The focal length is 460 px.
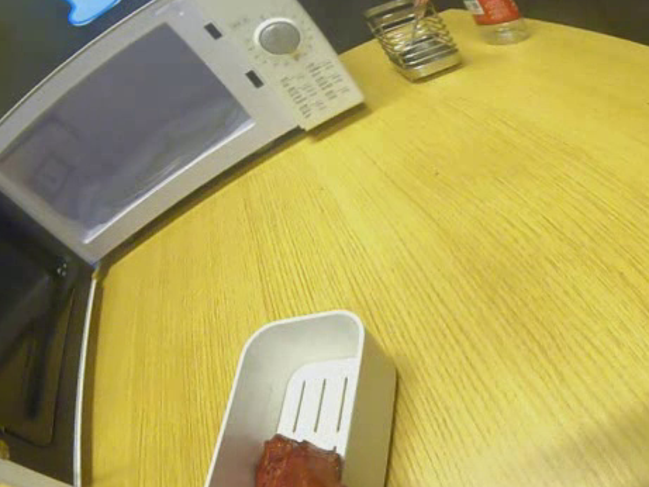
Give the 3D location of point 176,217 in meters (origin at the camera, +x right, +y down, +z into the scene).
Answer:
(-0.166, -0.039, 0.507)

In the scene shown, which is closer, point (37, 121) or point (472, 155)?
point (472, 155)

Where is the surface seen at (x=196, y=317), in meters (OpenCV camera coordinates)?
(-0.098, 0.062, 0.338)

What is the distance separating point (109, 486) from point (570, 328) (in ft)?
1.01

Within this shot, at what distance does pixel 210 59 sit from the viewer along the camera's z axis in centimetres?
42.8

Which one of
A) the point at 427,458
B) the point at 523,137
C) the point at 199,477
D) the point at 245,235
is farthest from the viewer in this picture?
the point at 245,235

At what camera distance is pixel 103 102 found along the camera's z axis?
0.43 m

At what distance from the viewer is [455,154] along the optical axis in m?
0.33

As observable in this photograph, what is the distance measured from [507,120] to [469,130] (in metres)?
0.03

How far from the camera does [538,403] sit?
0.549ft

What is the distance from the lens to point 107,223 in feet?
1.65

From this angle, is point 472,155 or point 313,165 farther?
point 313,165

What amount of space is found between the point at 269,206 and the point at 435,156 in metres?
0.15

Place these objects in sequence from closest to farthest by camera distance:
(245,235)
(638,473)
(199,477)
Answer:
(638,473), (199,477), (245,235)

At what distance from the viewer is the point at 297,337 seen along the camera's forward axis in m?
0.22

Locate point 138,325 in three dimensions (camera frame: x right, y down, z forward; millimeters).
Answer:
(-164, 78, 377)

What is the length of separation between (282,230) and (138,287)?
0.17m

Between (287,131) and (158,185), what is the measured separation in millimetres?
158

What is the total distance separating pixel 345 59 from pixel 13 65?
24.56 inches

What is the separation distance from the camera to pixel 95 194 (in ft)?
1.61

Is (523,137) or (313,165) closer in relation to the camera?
(523,137)

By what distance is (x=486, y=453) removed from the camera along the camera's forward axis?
0.533ft

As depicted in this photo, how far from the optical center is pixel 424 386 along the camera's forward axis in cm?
20.1
